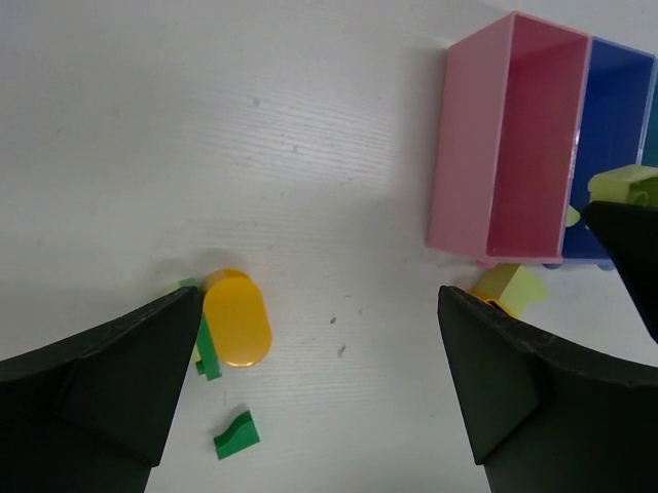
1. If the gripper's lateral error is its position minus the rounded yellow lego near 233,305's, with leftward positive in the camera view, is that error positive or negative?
negative
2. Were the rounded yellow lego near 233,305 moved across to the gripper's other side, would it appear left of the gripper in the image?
no
